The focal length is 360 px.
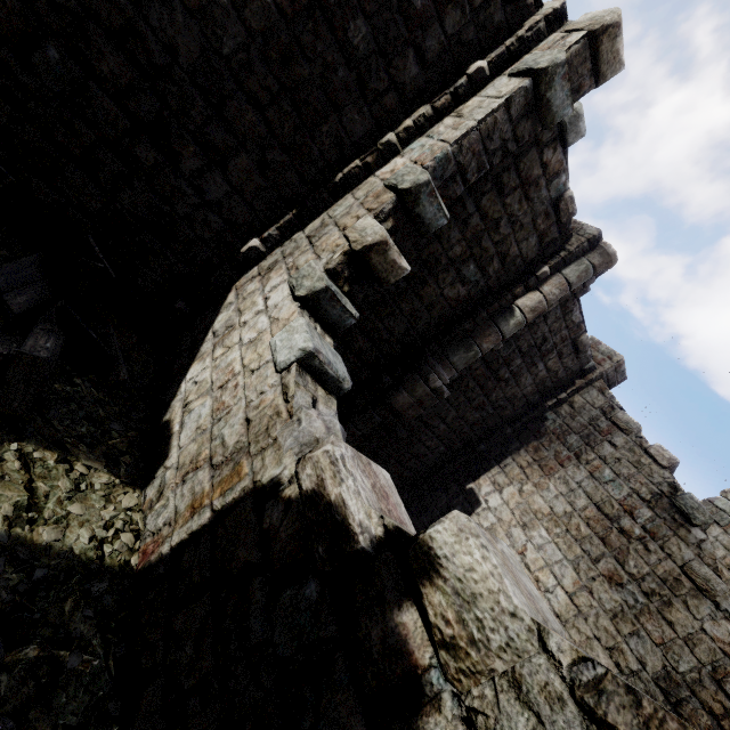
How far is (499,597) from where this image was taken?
1738 millimetres

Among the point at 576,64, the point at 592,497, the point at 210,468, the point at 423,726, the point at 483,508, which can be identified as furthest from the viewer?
the point at 483,508

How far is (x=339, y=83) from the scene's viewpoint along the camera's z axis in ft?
17.2

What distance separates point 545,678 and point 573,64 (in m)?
6.91

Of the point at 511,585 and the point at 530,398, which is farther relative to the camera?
the point at 530,398

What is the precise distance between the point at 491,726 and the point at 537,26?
25.6 ft

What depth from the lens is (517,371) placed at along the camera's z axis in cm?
1048

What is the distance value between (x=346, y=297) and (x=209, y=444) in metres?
2.59

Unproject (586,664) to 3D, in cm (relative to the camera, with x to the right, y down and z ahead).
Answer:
(91, 123, 150)

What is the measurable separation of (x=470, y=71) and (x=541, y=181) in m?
2.73

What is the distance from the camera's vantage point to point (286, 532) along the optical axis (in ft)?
8.63

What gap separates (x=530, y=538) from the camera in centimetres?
985

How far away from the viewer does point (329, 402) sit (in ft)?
13.3

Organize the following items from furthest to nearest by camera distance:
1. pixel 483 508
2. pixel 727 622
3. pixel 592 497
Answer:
pixel 483 508 → pixel 592 497 → pixel 727 622

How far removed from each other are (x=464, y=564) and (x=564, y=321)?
9.56 meters

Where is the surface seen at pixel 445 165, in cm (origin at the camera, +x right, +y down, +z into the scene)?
(114, -283, 519)

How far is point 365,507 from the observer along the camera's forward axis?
7.93 feet

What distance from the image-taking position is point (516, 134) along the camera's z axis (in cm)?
537

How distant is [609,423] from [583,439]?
85cm

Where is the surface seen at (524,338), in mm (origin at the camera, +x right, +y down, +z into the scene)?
(4250, -716, 9750)

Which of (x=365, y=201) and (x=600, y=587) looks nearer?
(x=365, y=201)

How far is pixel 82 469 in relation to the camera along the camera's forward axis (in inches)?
137

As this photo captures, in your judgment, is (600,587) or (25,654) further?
(600,587)
